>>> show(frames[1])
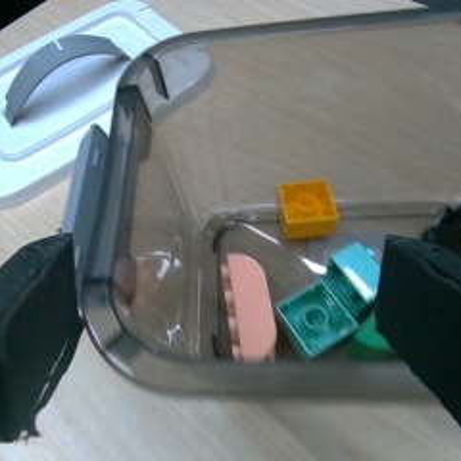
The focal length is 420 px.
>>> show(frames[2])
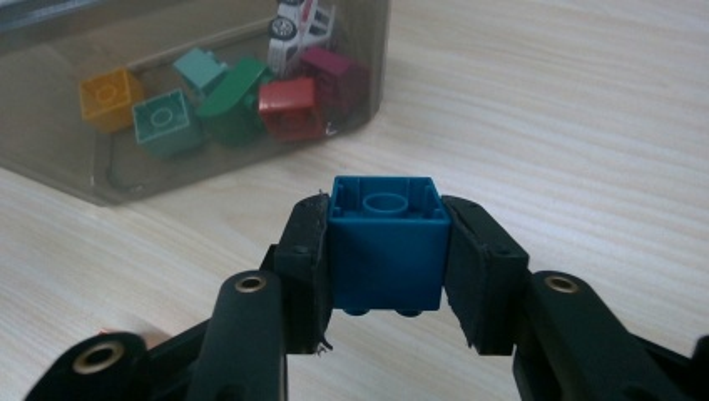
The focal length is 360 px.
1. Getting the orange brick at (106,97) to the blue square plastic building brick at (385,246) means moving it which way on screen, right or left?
Right.
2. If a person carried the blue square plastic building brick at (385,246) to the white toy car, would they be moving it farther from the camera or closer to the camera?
Farther.
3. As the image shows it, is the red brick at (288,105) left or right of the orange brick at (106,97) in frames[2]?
Right.
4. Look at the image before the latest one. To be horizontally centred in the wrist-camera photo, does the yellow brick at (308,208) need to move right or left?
Left.
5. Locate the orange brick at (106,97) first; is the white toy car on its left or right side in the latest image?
Right.
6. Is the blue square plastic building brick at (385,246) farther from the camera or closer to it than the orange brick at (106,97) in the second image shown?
Closer.
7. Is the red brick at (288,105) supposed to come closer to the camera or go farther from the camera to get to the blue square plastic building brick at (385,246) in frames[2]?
Closer.
